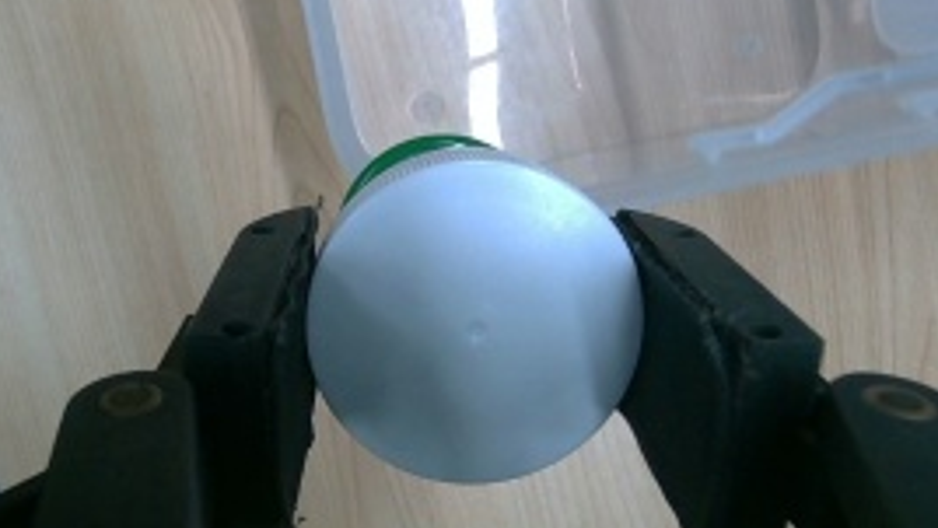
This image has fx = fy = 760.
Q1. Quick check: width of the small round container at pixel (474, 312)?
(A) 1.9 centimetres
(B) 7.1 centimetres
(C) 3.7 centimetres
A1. (C) 3.7 centimetres

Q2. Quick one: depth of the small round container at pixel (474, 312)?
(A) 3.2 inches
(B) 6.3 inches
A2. (A) 3.2 inches

